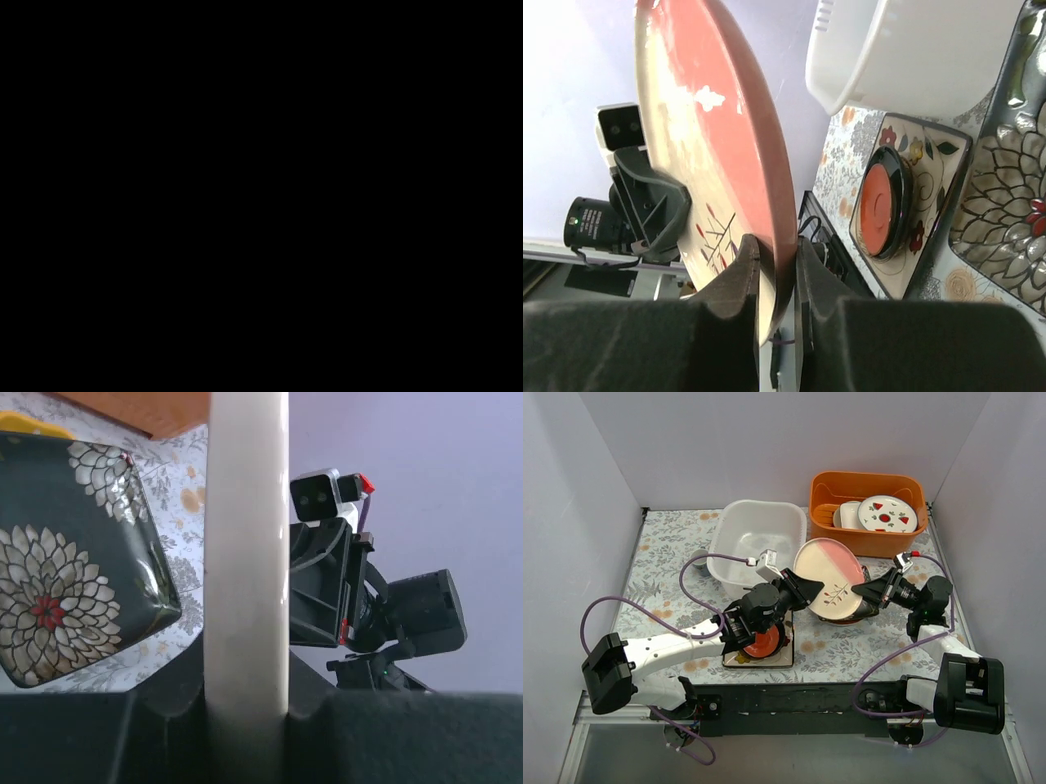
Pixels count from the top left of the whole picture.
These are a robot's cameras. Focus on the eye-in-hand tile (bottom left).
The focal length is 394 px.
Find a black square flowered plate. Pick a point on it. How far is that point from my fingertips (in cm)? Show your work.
Where the fingertips would meet: at (240, 627), depth: about 14.9 cm
Black square flowered plate: at (43, 576), depth: about 31.2 cm
Ahead = object depth - fingertip depth = 31.2 - 14.9 = 16.3 cm
Right of the fingertips: about -15.9 cm
Down from the fingertips: about -2.1 cm
Straight-line distance = sqrt(ahead^2 + right^2 + down^2) = sqrt(16.3^2 + (-15.9)^2 + (-2.1)^2) = 22.9 cm
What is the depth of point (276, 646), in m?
0.07
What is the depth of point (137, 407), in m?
0.45
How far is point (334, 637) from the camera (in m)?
0.28
